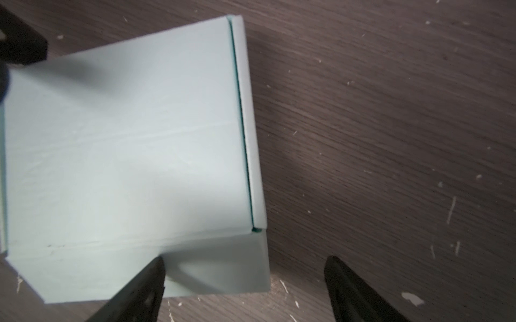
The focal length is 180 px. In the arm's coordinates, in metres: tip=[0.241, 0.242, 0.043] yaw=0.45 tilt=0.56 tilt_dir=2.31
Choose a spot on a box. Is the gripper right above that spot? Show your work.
Box: at (131, 177)
Going straight down, the gripper lands at: (244, 265)
Offset right in the image ≈ -0.057 m
Offset up in the image ≈ 0.044 m
Image right, in the arm's axes = (cos(yaw), sin(yaw)) = (cos(0.45), sin(0.45)) = (0.900, 0.435)
Image up, in the arm's axes = (-sin(yaw), cos(yaw)) = (-0.435, 0.900)
Move = offset right × image right + offset up × image up = -0.057 × (0.900, 0.435) + 0.044 × (-0.435, 0.900) = (-0.070, 0.015) m
New position = tip + move = (0.241, 0.242) + (-0.070, 0.015) = (0.171, 0.257) m
Distance to move = √((-0.070)² + 0.015²) = 0.072 m
Lined up (within 0.02 m)? 0.072 ≥ 0.02, so no
